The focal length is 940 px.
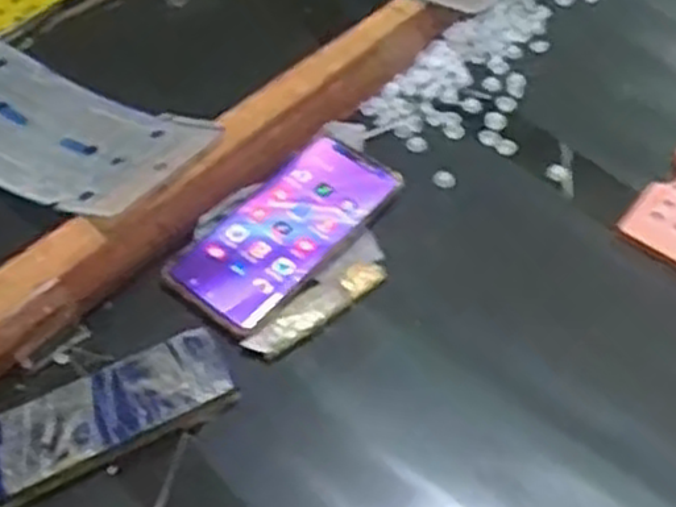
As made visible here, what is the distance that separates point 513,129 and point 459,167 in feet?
0.222

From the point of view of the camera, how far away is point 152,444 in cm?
54.2

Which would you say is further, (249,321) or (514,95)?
(514,95)

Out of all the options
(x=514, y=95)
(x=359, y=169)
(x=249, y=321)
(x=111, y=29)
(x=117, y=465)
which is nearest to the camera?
(x=117, y=465)

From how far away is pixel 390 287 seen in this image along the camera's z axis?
0.616m

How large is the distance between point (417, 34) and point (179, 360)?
0.332 meters

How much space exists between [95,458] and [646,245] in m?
0.378

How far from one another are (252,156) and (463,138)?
15.9 centimetres

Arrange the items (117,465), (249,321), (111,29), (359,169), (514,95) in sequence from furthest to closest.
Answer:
(111,29)
(514,95)
(359,169)
(249,321)
(117,465)

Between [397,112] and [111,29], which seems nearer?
[397,112]

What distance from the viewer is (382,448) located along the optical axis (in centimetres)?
55.7

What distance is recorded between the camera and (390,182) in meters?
0.652

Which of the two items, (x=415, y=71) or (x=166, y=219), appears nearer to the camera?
(x=166, y=219)

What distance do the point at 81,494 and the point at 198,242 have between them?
0.174 metres

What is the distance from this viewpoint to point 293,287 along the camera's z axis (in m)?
0.604

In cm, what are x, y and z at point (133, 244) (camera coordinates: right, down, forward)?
(-13.0, -0.6, 60.4)

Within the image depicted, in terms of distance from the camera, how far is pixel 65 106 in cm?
72.4

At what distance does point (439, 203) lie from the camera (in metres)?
0.657

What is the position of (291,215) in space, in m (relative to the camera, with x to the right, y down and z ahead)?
(-0.031, -0.026, 0.628)

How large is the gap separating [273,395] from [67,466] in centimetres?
12.1

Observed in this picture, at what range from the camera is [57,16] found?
782mm

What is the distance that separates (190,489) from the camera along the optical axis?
1.757 feet

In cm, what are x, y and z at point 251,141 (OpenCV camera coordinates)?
(-6.0, -7.8, 65.1)
